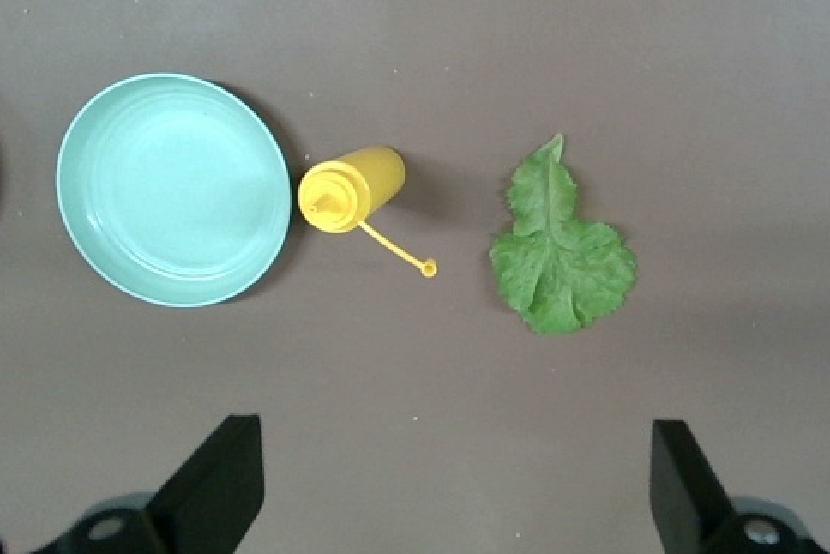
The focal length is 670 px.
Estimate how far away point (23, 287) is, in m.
0.59
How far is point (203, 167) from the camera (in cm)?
56.3
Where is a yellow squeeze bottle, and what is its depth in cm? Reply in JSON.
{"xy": [343, 189], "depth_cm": 41.8}
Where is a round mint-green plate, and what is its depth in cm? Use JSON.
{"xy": [172, 174], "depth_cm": 56.5}
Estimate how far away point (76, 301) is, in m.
0.59
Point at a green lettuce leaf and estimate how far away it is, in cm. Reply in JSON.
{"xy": [565, 268], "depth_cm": 56.5}
